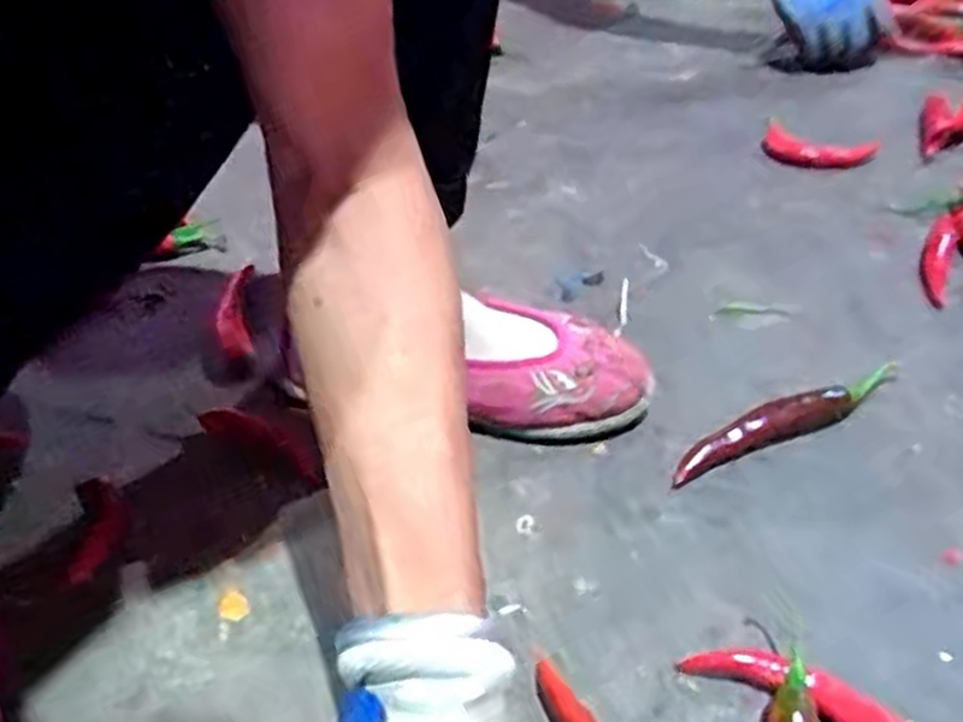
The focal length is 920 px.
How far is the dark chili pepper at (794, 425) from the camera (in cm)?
53.4
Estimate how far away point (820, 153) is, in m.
0.777
